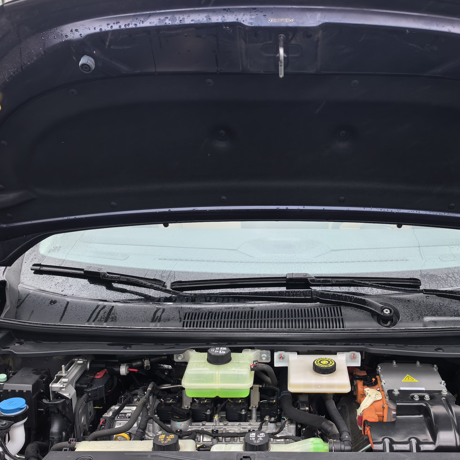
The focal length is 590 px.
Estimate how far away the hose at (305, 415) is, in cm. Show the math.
Endpoints: (279, 375), (339, 438)
Actual size ≈ 17.7 cm
Size in the image = √((339 - 279)² + (438 - 375)²) = 87 px
Depth = focal length · actual size / size in the image = 590 · 17.7 / 87 = 120.0 cm
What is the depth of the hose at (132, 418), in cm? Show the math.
Endpoints: (87, 440), (154, 383)
Actual size ≈ 17.9 cm
Size in the image = √((154 - 87)² + (440 - 383)²) = 88 px
Depth = focal length · actual size / size in the image = 590 · 17.9 / 88 = 120.0 cm
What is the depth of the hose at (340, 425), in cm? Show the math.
Endpoints: (329, 393), (337, 451)
Actual size ≈ 11.6 cm
Size in the image = √((337 - 329)² + (451 - 393)²) = 59 px
Depth = focal length · actual size / size in the image = 590 · 11.6 / 59 = 116.0 cm
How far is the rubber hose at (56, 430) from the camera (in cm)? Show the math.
Endpoints: (52, 412), (50, 448)
Actual size ≈ 7.4 cm
Size in the image = √((52 - 50)² + (448 - 412)²) = 36 px
Depth = focal length · actual size / size in the image = 590 · 7.4 / 36 = 121.3 cm
